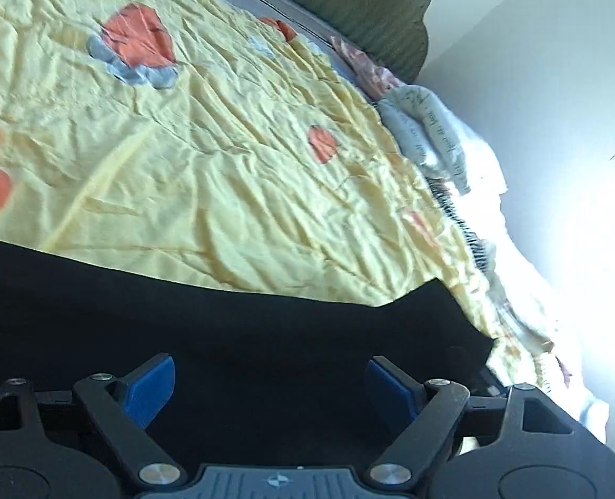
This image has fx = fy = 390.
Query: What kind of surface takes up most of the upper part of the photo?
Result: It is a wrinkled yellow cloth with orange and blue patches, which looks like a bedspread.
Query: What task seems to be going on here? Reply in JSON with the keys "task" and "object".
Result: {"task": "handling or arranging fabric", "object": "black fabric"}
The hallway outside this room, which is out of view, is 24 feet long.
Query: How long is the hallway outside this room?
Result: The hallway is 24 feet long.
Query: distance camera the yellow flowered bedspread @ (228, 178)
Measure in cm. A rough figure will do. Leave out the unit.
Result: 31
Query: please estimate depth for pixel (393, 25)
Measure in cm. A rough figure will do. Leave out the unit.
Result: 169
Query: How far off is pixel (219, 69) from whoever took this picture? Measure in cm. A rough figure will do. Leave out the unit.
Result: 42
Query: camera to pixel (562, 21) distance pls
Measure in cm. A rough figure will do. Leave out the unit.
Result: 156
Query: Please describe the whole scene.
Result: A wrinkled yellow cloth with orange and blue patches is spread out, with a large piece of black fabric in front of it. Pale and patterned fabrics are bunched along the right side, next to a plain, brightly lit wall. Two dark gripper fingers with blue pads reach in from the bottom edge.
